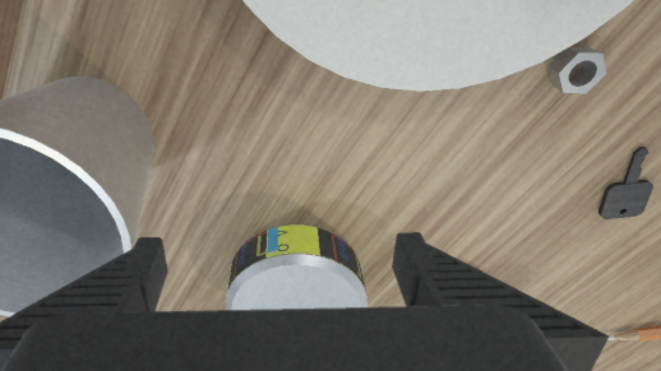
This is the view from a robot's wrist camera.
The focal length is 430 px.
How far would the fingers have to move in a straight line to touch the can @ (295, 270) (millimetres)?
Around 113 millimetres
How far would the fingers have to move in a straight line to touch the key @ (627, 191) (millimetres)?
Around 231 millimetres
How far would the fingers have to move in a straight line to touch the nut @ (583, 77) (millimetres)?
Around 183 millimetres
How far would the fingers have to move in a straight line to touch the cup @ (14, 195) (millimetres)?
Around 156 millimetres
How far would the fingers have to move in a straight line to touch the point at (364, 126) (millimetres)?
Around 121 millimetres
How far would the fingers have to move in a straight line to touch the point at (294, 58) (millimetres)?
Around 116 millimetres
